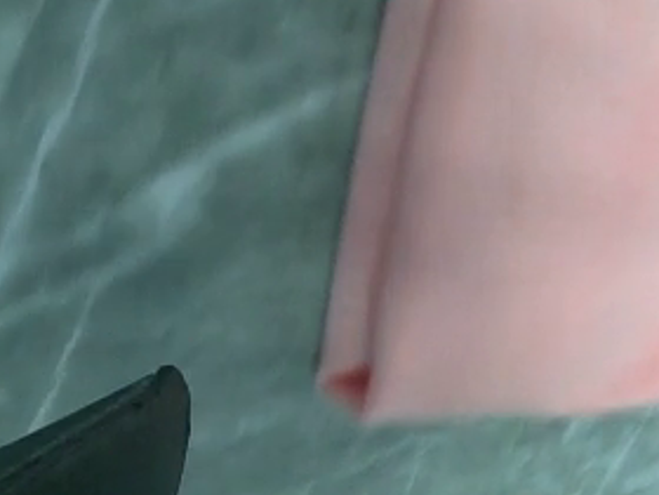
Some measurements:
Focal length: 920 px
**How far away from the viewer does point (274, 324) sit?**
~8.9 in

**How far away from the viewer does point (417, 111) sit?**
~8.2 in

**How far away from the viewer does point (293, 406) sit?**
~9.2 in

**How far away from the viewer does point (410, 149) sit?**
~8.2 in

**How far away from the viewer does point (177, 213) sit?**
~8.1 in

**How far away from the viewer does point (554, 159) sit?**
~8.5 in

